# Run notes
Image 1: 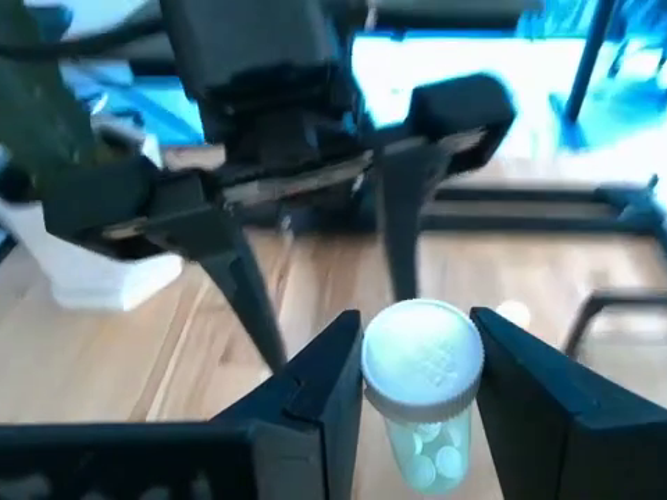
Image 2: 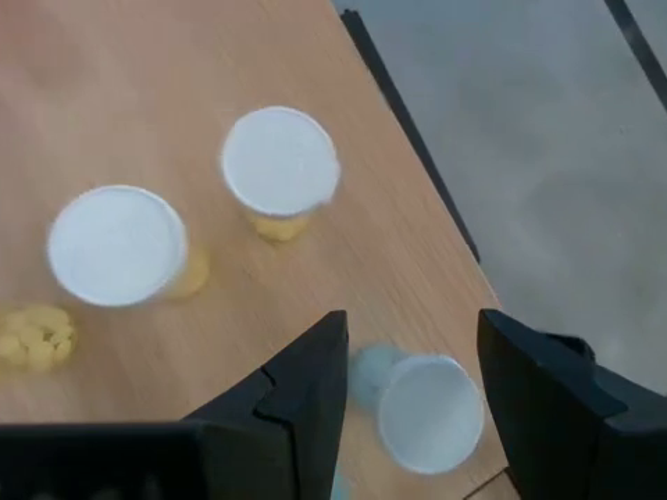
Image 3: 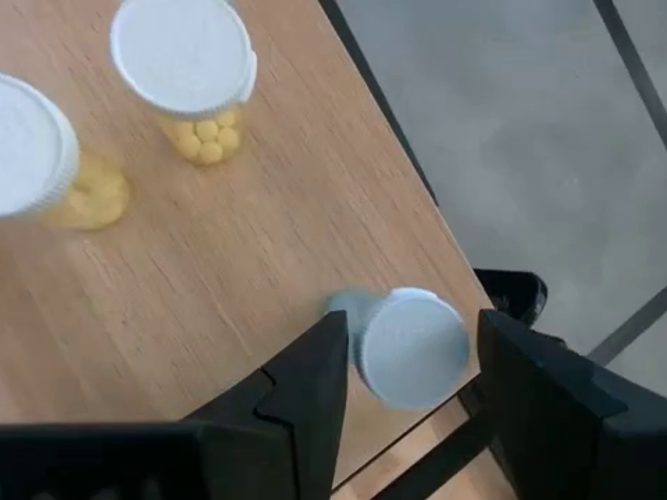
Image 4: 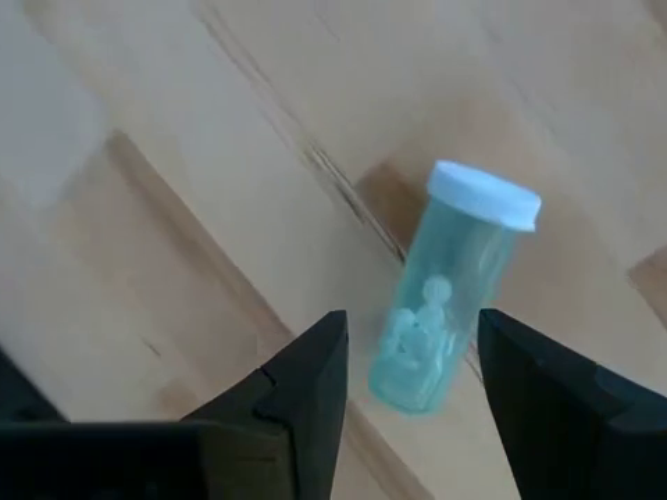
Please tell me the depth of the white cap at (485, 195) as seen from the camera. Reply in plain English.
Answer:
Approximately 0.099 meters.
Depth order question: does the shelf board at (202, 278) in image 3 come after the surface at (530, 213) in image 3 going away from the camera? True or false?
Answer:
False
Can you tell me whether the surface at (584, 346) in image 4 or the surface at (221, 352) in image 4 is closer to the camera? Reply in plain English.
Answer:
Closer: the surface at (584, 346) in image 4
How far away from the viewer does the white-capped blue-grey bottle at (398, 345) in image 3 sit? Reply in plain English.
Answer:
Approximately 0.097 meters.
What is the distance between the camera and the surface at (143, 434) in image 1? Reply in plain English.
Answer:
I'd estimate 0.037 meters.
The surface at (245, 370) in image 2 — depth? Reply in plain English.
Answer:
0.158 meters or so.
